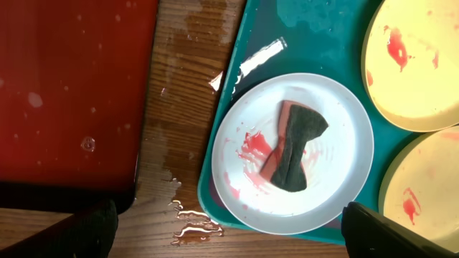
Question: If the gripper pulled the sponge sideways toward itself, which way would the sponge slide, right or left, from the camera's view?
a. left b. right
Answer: a.

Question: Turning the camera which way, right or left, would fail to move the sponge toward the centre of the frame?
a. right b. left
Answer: b.

